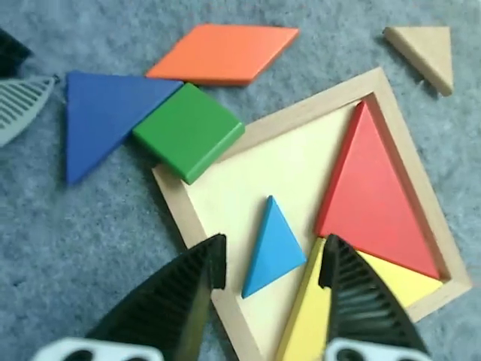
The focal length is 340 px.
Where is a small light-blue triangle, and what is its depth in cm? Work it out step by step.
Pixel: (272, 248)
Edges: (254, 246), (305, 260)
Apparent size = sqrt((305 - 254)^2 + (260 - 246)^2) = 53 px
Physical size ≈ 2.5 cm
Depth = focal length * physical size / apparent size = 340 * 2.5 / 53 = 16.0 cm
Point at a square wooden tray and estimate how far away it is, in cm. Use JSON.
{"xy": [300, 114], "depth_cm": 16.0}
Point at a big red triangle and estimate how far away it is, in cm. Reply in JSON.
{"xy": [376, 199], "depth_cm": 16.4}
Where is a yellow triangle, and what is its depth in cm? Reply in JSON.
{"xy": [409, 283], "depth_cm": 16.6}
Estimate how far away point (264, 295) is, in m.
0.16
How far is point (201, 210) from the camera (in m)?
0.16
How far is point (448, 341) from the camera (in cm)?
17.8
